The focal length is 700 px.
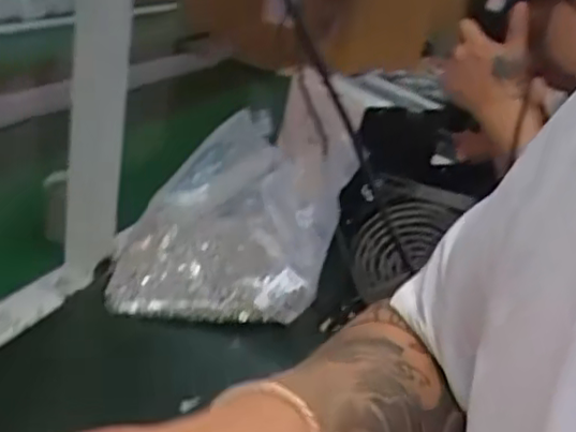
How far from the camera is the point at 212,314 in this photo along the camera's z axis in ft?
1.856

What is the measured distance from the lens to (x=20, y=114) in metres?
1.088

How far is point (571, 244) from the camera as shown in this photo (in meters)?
0.263

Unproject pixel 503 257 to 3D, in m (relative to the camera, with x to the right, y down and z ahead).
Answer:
(0.091, 0.018, 0.308)

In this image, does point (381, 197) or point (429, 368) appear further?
point (381, 197)

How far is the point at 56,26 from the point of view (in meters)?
1.721

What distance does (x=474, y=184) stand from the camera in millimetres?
915

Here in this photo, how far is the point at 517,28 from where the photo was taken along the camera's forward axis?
87.1cm

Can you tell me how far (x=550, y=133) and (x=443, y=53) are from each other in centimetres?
159.3

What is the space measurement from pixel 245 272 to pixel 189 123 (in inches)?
22.95

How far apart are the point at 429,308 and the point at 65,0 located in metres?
1.621

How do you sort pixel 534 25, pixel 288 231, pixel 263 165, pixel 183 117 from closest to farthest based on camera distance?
pixel 288 231 < pixel 263 165 < pixel 534 25 < pixel 183 117

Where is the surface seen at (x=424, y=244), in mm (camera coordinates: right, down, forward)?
(112, 24, 593)

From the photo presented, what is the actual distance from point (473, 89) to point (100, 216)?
696 millimetres

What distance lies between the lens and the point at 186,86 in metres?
1.204

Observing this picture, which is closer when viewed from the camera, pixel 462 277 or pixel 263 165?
pixel 462 277

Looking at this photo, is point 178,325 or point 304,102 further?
point 304,102

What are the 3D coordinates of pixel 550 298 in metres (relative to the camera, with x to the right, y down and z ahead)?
(0.095, 0.030, 0.263)

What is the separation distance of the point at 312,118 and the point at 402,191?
21.0 centimetres

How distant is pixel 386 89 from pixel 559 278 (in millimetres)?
532

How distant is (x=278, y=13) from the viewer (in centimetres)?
157.5

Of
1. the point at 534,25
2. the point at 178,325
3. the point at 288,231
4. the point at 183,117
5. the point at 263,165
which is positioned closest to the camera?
the point at 178,325

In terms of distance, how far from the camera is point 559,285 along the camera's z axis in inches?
10.29
